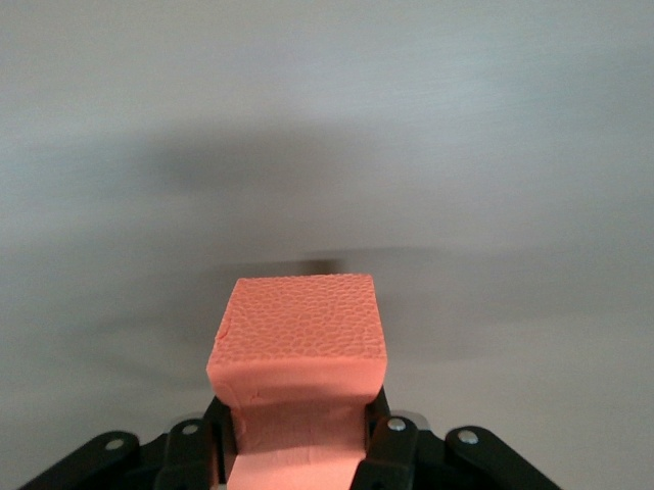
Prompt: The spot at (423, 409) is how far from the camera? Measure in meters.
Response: ~0.244 m

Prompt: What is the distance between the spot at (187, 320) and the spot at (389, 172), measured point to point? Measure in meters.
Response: ~0.141 m

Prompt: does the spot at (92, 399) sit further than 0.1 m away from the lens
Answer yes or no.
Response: yes

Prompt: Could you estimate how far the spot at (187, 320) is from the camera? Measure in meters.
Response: ~0.228 m

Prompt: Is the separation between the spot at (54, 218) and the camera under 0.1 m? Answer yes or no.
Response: no

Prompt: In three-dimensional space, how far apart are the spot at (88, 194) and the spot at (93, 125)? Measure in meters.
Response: ~0.036 m

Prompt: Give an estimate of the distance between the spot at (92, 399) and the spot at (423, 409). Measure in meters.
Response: ~0.206 m

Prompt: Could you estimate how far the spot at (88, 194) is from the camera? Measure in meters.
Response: ~0.207 m

